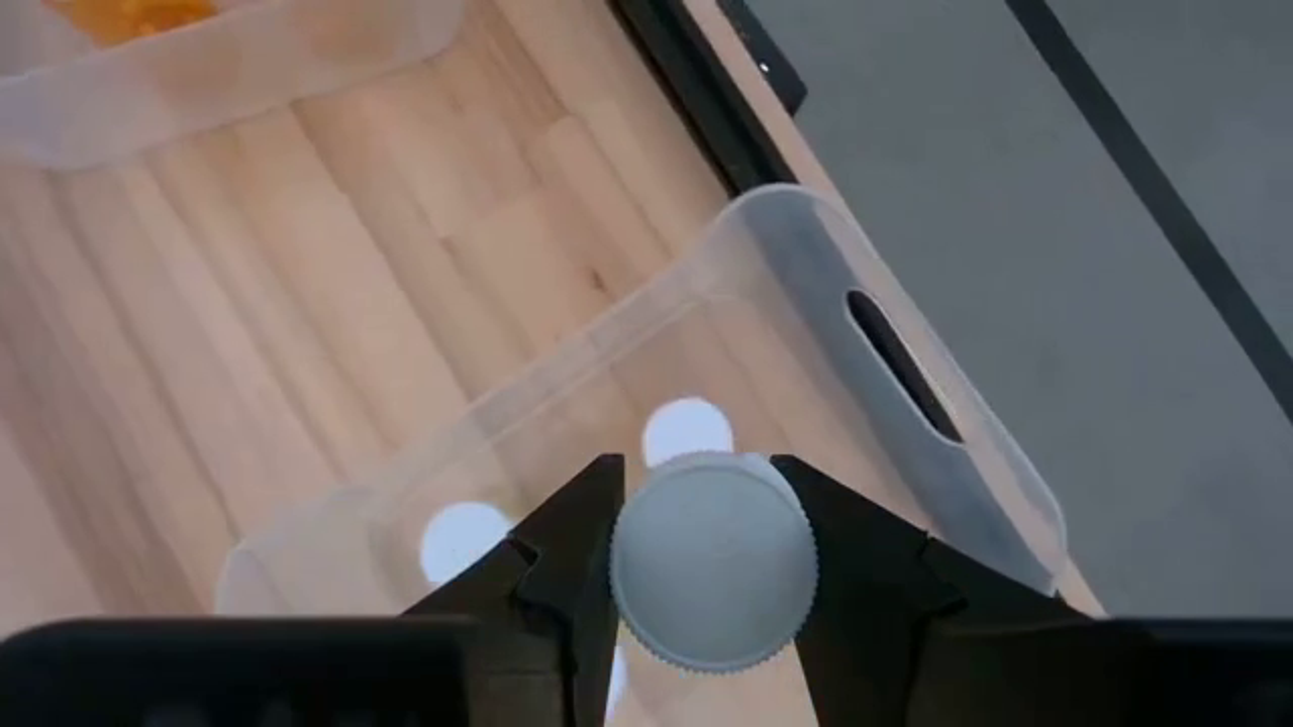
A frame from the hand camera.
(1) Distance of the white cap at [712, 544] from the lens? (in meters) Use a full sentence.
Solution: The white cap at [712, 544] has a depth from the camera of 0.070 meters.
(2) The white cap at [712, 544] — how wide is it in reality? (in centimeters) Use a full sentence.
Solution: The white cap at [712, 544] is roughly 2.3 centimeters across.
